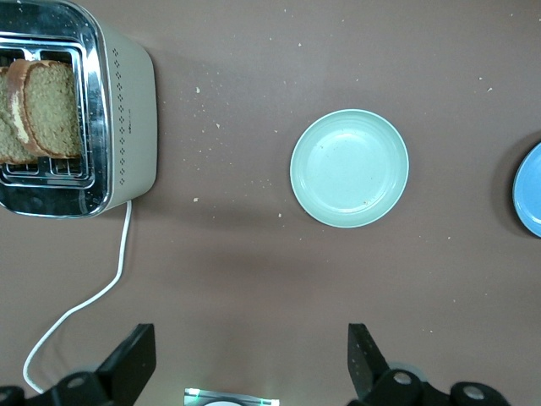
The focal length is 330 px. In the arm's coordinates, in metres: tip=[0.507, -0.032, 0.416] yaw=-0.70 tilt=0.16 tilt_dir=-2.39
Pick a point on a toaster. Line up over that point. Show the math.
Toaster: pixel (113, 172)
Spot straight below the gripper: (271, 183)
Offset right in the image ≈ -0.191 m
Offset up in the image ≈ 0.046 m
Image right, in the arm's axes = (cos(yaw), sin(yaw)) = (cos(-0.70), sin(-0.70)) = (0.765, -0.644)
Image up, in the arm's axes = (-sin(yaw), cos(yaw)) = (0.644, 0.765)
Move = offset right × image right + offset up × image up = -0.191 × (0.765, -0.644) + 0.046 × (0.644, 0.765) = (-0.116, 0.158) m
Target = tip + move = (0.507, -0.032) + (-0.116, 0.158) = (0.391, 0.126) m
Length of the move = √((-0.116)² + 0.158²) = 0.196 m
Already lined up (within 0.02 m)? 0.196 ≥ 0.02, so no
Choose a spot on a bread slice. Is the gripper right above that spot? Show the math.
Bread slice: pixel (40, 85)
Spot straight below the gripper: (271, 183)
Offset right in the image ≈ -0.239 m
Offset up in the image ≈ 0.145 m
Image right, in the arm's axes = (cos(yaw), sin(yaw)) = (cos(-0.70), sin(-0.70)) = (0.765, -0.644)
Image up, in the arm's axes = (-sin(yaw), cos(yaw)) = (0.644, 0.765)
Move = offset right × image right + offset up × image up = -0.239 × (0.765, -0.644) + 0.145 × (0.644, 0.765) = (-0.089, 0.265) m
Target = tip + move = (0.507, -0.032) + (-0.089, 0.265) = (0.418, 0.233) m
Length of the move = √((-0.089)² + 0.265²) = 0.280 m
Lined up (within 0.02 m)? 0.280 ≥ 0.02, so no
